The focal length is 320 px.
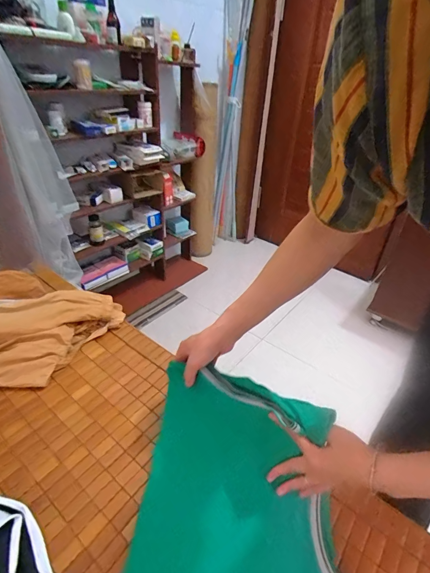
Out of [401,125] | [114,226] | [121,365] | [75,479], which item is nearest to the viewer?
[401,125]

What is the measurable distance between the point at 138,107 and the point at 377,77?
4.080 feet

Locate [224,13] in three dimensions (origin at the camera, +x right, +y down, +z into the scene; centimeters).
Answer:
(4.4, -122.7, 142.8)

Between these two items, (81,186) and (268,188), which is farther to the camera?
(268,188)

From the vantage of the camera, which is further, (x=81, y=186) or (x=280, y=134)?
(x=280, y=134)

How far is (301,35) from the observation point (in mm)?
1586

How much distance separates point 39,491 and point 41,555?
0.291ft

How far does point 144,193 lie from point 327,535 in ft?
4.21

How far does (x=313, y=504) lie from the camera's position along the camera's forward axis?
469 mm

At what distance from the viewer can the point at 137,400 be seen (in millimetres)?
620

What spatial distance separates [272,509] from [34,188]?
1094 millimetres

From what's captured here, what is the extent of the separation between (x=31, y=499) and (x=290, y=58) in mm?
1981

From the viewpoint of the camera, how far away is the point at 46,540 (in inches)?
17.20

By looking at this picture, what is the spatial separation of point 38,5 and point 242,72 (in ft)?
3.29

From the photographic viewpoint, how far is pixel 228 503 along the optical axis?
0.46m

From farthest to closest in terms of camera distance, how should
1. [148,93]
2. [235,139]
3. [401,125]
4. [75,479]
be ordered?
[235,139]
[148,93]
[75,479]
[401,125]

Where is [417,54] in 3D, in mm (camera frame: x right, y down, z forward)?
(120, -138, 187)

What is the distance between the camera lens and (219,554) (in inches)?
16.62

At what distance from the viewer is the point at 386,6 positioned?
18.1 cm

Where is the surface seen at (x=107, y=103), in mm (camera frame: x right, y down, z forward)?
(-378, -651, 1139)

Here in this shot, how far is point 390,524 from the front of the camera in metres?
0.46

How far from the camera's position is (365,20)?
195 mm

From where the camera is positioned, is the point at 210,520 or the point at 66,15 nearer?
the point at 210,520
